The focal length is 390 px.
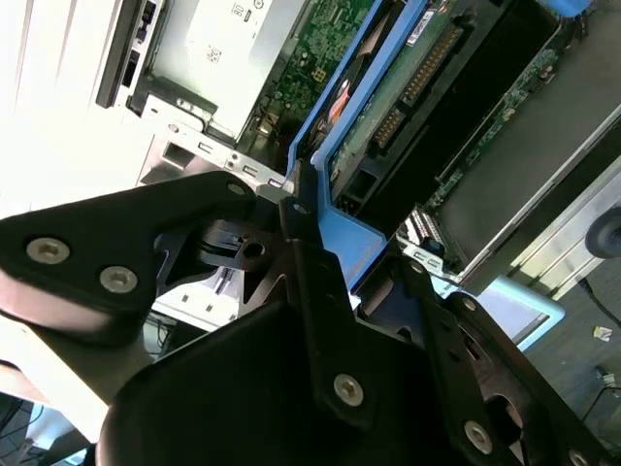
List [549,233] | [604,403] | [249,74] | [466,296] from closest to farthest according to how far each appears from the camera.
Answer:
[466,296], [249,74], [549,233], [604,403]

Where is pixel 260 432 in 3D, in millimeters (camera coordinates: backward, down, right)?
(-60, 32, -8)

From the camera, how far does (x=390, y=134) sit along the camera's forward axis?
0.129 meters

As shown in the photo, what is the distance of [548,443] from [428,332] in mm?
34

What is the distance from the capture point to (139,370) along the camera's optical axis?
6.8 cm

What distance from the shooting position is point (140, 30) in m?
0.253

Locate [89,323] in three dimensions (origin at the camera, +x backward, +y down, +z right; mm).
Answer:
(-65, 16, -38)

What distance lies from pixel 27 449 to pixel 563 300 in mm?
2750

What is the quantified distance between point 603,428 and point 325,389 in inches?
103.90

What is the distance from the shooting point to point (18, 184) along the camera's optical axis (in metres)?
0.498

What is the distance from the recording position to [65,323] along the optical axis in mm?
65

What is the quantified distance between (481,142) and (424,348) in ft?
1.353

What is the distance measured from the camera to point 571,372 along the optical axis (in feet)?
6.088

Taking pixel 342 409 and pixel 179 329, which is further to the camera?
pixel 179 329

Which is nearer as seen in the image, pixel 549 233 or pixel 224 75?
pixel 224 75

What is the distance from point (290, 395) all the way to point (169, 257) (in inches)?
1.85

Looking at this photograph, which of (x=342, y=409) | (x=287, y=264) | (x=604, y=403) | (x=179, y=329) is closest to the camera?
(x=342, y=409)

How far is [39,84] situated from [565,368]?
2.258m

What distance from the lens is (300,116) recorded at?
432 mm

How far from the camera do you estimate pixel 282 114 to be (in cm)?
43.0

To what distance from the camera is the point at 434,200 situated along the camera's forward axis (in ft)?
1.575

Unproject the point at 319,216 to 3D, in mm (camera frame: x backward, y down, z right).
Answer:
(-134, -5, 4)
